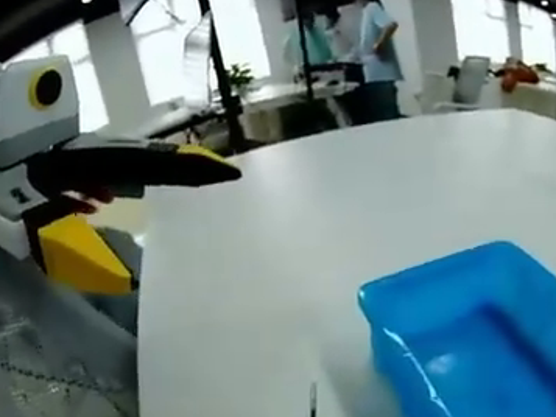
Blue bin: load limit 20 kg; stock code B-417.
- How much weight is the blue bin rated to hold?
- The blue bin is rated to hold 20 kg.
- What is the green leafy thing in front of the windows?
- Plant
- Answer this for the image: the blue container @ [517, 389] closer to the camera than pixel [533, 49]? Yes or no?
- Yes
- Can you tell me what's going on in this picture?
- A black, white and yellow gripper is at the left of a white table with an empty-looking blue plastic bin on it, while people stand in a bright room with large windows behind.
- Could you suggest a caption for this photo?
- A gripper with yellow parts beside a white table holding a blue bin.
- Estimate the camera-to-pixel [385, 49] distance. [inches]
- 73.1 in
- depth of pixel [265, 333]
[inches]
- 9.0 in
